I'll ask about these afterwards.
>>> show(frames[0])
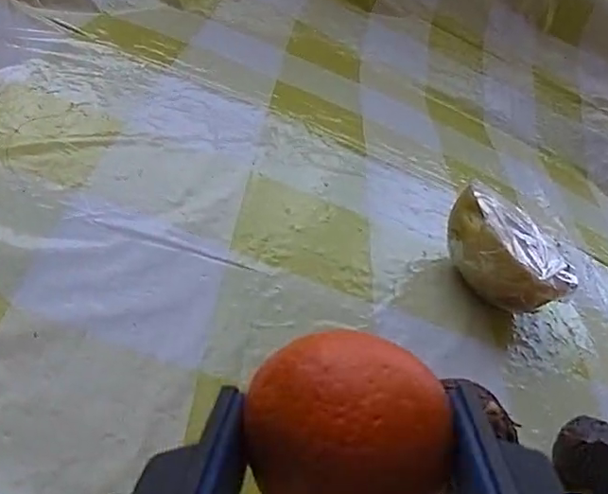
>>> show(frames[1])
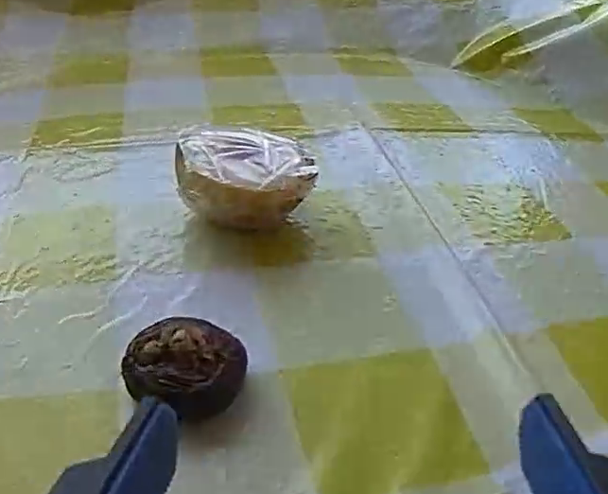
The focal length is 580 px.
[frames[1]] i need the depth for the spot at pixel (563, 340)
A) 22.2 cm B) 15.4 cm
A)
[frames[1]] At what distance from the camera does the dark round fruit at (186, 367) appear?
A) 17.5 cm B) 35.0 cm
A)
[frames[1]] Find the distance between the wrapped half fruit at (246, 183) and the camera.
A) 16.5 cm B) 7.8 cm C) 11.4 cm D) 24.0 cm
D)
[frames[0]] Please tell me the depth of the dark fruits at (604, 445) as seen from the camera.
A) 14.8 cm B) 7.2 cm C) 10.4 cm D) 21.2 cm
A)
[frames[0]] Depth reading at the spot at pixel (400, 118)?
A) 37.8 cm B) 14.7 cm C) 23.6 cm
A)
